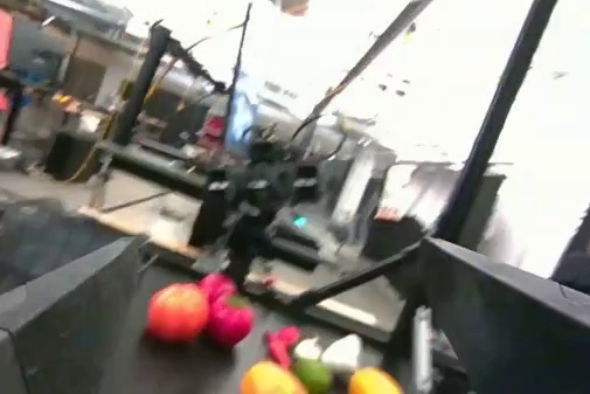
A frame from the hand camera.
the orange-red tomato @ (179, 304) distance from fingertips (centimeters)	42.0
fingertip-to-green lime lateral offset (centimeters; count left as positive)	-7.4
the green lime along-axis offset from fingertips (centimeters)	28.5
